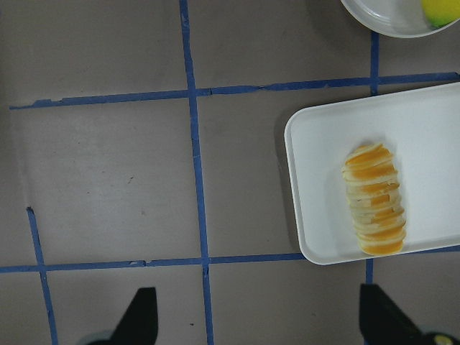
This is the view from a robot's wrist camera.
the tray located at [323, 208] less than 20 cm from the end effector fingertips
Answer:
No.
